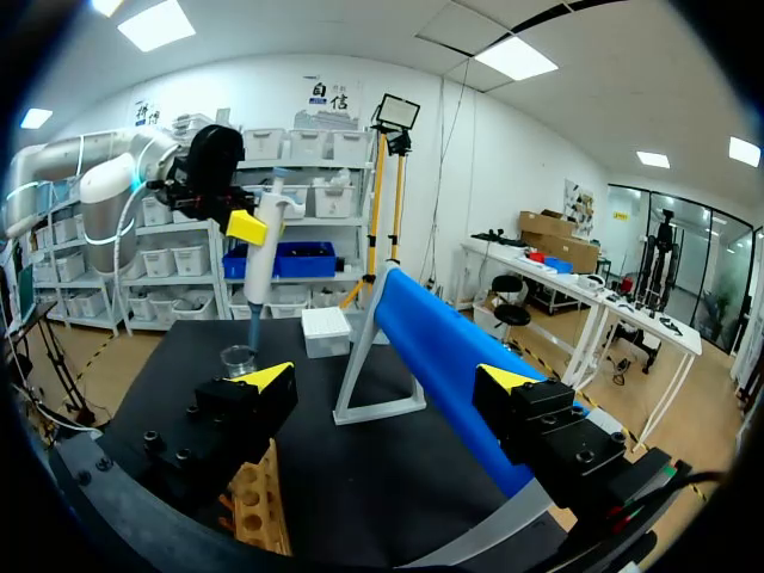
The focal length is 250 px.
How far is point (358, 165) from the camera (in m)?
1.640
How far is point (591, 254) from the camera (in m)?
2.477
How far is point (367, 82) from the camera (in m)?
1.907
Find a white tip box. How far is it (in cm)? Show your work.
Location: (325, 331)
Edges: (303, 335), (351, 328)
Span in the image = √((351 - 303)² + (335 - 328)²) = 49 px
Physical span ≈ 10.7 cm
Distance = focal length · physical span / span in the image = 250 · 10.7 / 49 = 54.6 cm
